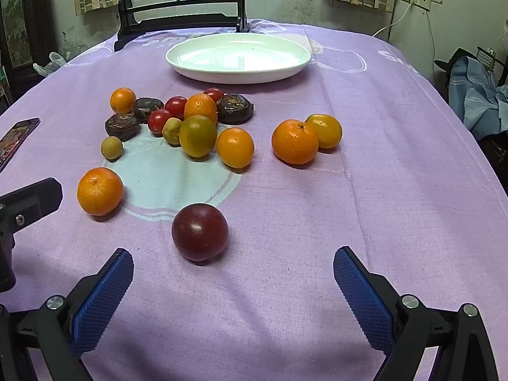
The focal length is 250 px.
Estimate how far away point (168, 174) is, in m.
0.232
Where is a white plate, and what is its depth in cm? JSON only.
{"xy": [236, 58], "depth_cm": 43.5}
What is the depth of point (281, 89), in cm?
34.8
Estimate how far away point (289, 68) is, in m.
0.325
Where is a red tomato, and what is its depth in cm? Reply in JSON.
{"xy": [158, 118], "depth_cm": 26.6}
